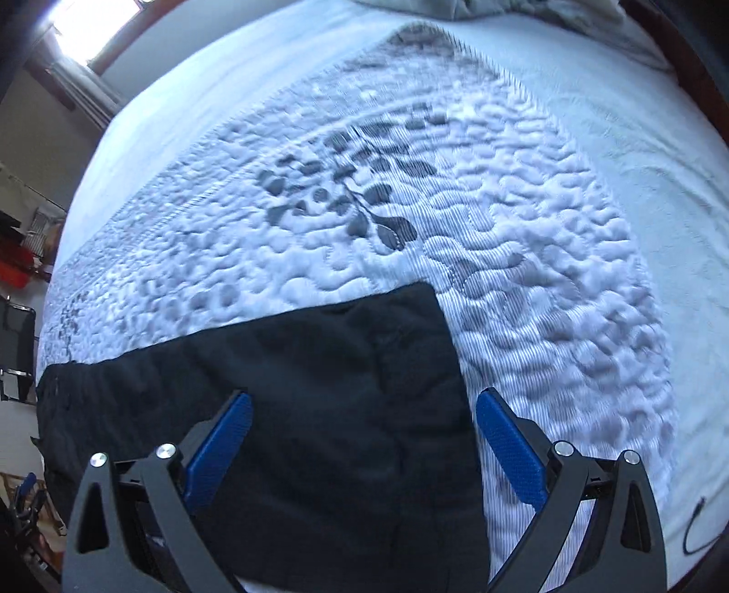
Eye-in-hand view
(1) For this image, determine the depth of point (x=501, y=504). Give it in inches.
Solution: The depth at point (x=501, y=504) is 4.4 inches.
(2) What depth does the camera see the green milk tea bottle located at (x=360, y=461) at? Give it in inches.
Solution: This photo doesn't show any green milk tea bottle.
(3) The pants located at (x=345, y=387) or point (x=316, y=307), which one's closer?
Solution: Between point (x=316, y=307) and the pants located at (x=345, y=387), the one that comes first in depth is the pants located at (x=345, y=387).
